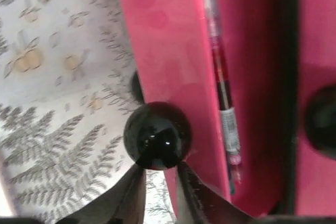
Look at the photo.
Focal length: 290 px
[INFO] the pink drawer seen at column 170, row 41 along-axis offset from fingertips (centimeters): 2.3
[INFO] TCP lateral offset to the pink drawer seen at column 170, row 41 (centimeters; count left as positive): -0.4
